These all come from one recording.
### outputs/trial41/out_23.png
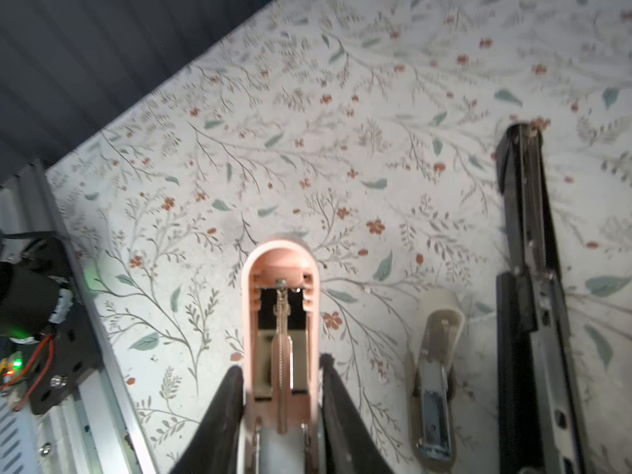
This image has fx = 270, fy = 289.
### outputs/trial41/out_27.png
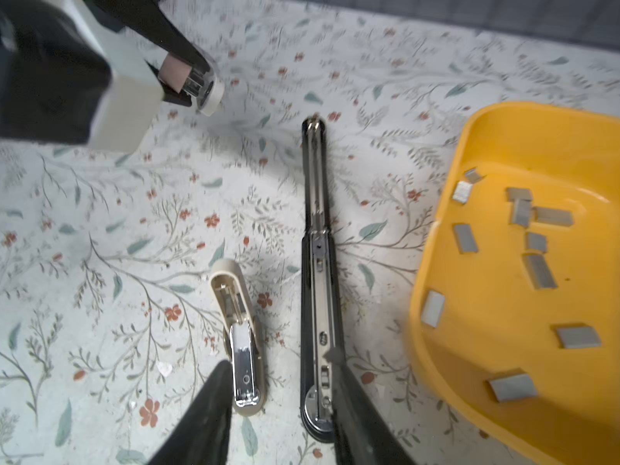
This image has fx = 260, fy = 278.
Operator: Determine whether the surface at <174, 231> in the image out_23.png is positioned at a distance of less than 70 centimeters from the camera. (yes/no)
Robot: yes
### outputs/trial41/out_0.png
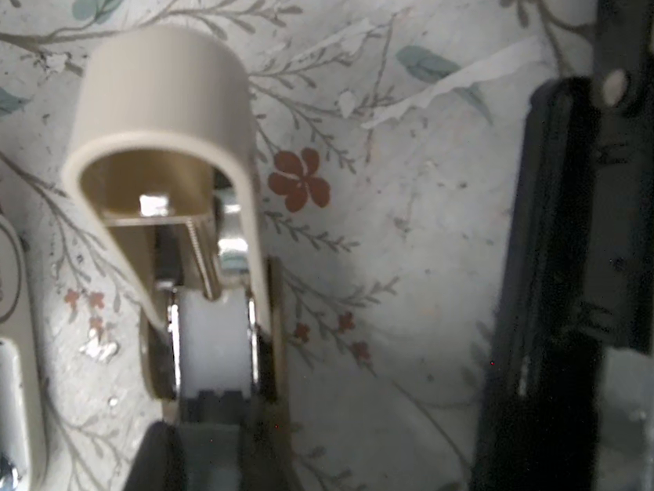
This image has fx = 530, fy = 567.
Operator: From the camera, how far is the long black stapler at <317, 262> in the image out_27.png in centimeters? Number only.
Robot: 22.6
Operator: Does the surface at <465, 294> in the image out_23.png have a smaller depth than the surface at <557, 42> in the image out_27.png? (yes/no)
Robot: yes
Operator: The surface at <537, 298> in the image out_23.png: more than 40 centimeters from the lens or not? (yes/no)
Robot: no
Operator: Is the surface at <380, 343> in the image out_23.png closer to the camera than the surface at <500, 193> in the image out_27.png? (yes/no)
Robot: yes
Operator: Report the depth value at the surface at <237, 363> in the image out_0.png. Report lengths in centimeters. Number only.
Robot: 10.5
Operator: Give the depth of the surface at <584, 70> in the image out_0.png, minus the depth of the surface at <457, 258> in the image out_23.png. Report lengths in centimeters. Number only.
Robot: -12.5
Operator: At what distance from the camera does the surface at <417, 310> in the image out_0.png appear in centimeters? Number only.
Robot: 12.7
